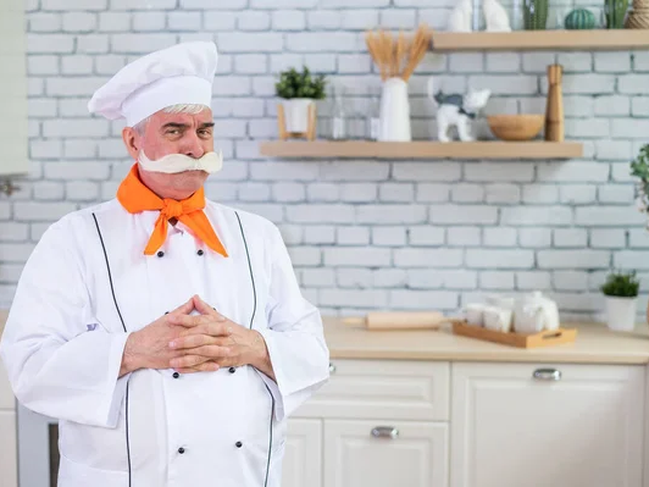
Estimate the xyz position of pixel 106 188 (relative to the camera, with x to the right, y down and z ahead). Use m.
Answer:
(-0.89, -0.23, 4.15)

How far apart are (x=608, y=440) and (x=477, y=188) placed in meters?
1.12

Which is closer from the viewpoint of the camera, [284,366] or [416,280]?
[284,366]

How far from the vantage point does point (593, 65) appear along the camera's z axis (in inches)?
155

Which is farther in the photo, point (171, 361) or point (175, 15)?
point (175, 15)

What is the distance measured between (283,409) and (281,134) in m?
1.70

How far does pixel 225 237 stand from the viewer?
251 cm

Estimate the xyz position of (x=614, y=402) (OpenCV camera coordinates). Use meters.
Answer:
(0.98, 0.54, 3.43)

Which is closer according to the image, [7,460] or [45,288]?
[45,288]

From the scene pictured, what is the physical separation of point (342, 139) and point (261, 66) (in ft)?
1.52

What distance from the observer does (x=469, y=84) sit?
3.99 meters

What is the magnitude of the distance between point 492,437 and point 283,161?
1.38 meters

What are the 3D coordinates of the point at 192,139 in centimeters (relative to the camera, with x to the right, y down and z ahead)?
(-31, -25, 239)

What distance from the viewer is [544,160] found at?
399cm

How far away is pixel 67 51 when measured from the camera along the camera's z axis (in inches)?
162

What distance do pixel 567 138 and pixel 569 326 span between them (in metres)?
0.74

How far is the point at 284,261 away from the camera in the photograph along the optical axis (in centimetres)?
259

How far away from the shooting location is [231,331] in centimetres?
231

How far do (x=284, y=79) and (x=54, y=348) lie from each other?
6.20 ft

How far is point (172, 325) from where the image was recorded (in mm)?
2254

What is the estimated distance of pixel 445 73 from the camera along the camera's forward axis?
400 centimetres
